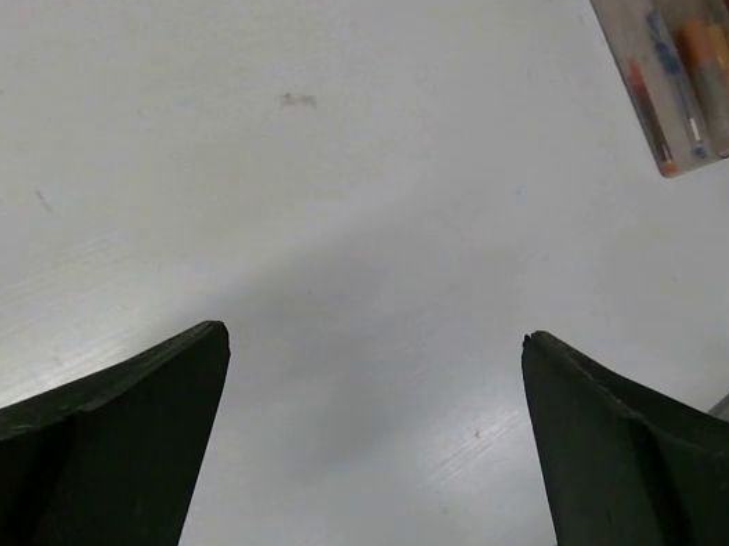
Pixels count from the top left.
Prompt: Camera distance of the spot at (624, 382)?
(A) 100mm
(B) 55mm
Response: A

Prompt: Would you say the containers at pixel (671, 148) lies more than 1000mm from where the camera is?
(A) Yes
(B) No
Response: B

Prompt: Which sits closer to the camera, the spot at (161, 94) or the spot at (613, 530), in this frame?
(A) the spot at (613, 530)
(B) the spot at (161, 94)
Response: A

